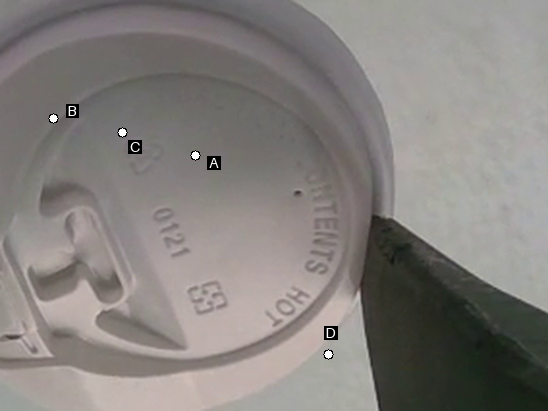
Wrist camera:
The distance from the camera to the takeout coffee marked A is 13.3 cm.
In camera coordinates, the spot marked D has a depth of 29.5 cm.
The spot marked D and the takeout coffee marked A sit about 17.5 cm from each other.
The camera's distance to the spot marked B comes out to 12.6 cm.
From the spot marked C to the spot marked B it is 1.1 cm.
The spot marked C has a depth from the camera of 12.9 cm.
